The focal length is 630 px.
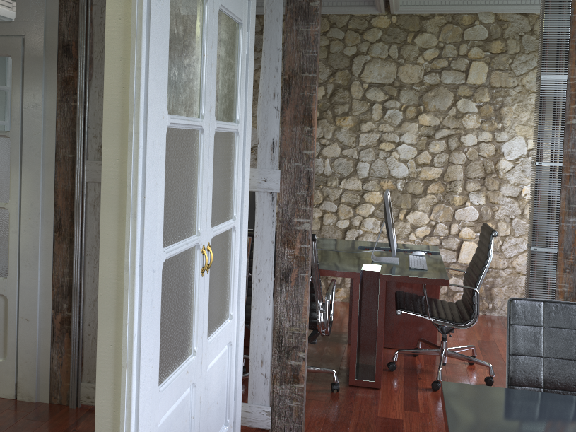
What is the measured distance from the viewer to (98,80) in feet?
11.1

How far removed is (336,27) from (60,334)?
3.83 m

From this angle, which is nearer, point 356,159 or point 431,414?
point 431,414

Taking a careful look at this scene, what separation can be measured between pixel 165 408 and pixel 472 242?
4366 millimetres

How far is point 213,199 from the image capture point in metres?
2.53

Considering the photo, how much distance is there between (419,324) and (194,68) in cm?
323

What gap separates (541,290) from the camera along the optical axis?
2974 millimetres

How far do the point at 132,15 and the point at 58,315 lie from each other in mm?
2338

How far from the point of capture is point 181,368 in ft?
7.42

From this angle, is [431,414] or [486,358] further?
[486,358]

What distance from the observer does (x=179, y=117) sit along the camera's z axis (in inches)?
81.3

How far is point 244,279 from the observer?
3023 mm

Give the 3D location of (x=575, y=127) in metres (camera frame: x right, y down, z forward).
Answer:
(1.32, -0.41, 2.88)

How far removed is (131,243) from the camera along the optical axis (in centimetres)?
179

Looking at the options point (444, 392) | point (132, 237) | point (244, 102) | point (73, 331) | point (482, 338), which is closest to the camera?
point (132, 237)

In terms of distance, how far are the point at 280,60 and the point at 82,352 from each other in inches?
78.0

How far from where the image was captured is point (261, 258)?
10.9 ft

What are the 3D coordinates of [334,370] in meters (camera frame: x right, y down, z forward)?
(0.32, 1.04, 4.37)

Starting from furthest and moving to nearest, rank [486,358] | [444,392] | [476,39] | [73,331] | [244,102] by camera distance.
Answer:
[476,39]
[486,358]
[73,331]
[244,102]
[444,392]

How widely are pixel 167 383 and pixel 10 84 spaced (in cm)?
221

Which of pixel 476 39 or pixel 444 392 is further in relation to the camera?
pixel 476 39

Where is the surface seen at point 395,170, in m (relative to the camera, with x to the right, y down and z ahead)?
(1.02, -0.43, 5.97)

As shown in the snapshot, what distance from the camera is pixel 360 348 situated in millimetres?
4366
